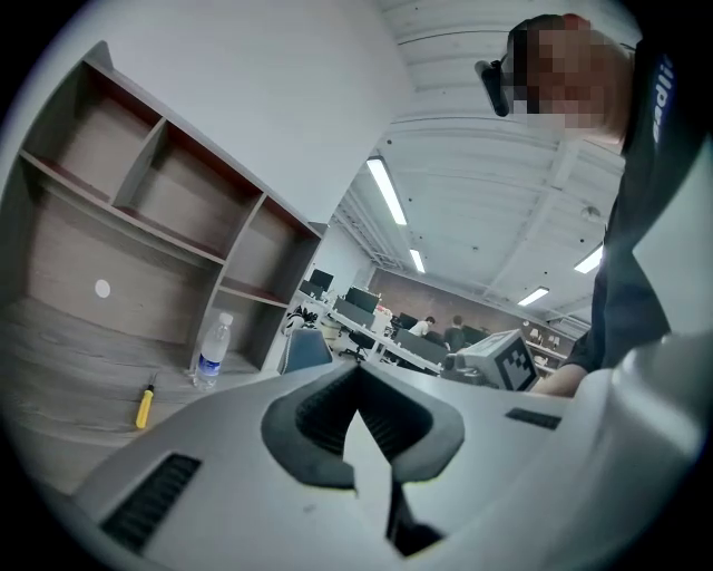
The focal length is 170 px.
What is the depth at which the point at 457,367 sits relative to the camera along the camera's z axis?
171 mm

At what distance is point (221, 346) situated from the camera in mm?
321

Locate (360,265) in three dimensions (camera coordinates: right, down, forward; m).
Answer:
(0.138, -0.436, 4.554)

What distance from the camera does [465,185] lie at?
5.338 ft

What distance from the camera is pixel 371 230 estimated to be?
358.7 centimetres

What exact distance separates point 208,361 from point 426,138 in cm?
223.2

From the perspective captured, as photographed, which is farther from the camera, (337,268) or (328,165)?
(337,268)

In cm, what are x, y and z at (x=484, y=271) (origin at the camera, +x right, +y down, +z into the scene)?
(271.8, -22.0, 305.8)

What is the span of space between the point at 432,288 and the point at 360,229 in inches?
97.06

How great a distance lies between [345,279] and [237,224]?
390.4cm

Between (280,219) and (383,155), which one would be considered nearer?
(280,219)

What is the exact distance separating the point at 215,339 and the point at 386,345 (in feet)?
7.17

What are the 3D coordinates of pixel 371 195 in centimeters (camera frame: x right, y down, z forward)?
(27.5, -146.1, 266.6)

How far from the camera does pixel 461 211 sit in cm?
202.4

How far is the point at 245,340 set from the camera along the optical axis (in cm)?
57.7

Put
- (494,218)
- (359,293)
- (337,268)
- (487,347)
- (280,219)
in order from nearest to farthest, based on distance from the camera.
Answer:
(487,347)
(280,219)
(494,218)
(359,293)
(337,268)

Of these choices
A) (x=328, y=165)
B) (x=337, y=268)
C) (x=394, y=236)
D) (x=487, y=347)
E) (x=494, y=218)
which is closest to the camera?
(x=487, y=347)

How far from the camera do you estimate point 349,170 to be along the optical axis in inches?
27.98

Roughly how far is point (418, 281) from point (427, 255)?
3.167 ft

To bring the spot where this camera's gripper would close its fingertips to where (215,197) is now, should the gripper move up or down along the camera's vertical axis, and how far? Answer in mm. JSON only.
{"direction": "up", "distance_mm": 287}

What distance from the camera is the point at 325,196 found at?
66.4 centimetres

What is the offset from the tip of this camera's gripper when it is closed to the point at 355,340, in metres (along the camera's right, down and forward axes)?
(0.003, 0.967, 2.725)

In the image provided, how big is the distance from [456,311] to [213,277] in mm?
4688

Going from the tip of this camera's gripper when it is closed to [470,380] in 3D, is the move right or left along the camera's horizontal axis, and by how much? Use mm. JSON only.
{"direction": "right", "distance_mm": 111}

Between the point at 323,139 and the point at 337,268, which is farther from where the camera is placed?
the point at 337,268

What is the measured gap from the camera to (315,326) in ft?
9.27

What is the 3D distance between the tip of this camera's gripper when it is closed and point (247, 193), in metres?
0.53
